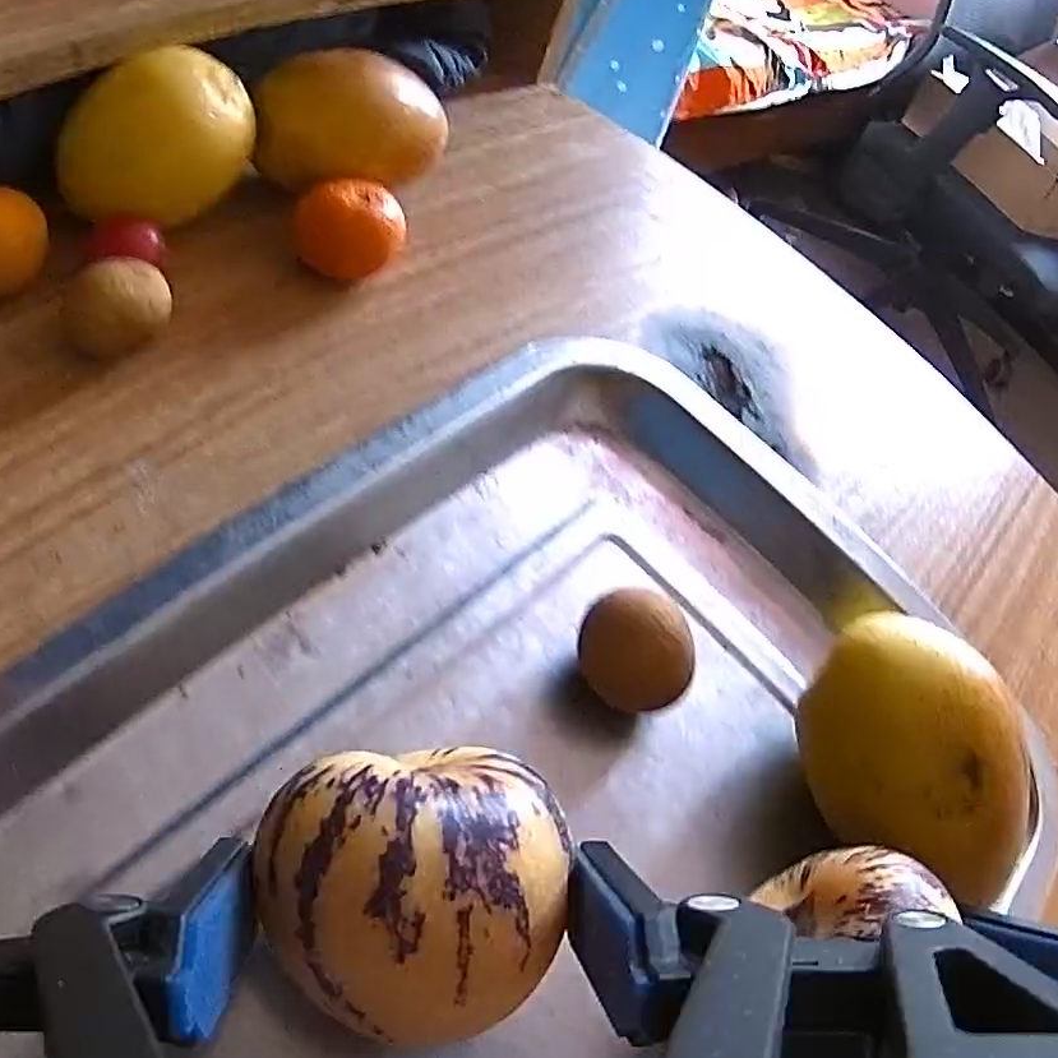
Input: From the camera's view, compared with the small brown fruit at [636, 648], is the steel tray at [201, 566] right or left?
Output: Left.
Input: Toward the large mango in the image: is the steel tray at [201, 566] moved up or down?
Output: Down.
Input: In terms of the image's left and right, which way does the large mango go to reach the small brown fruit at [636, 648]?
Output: Left.
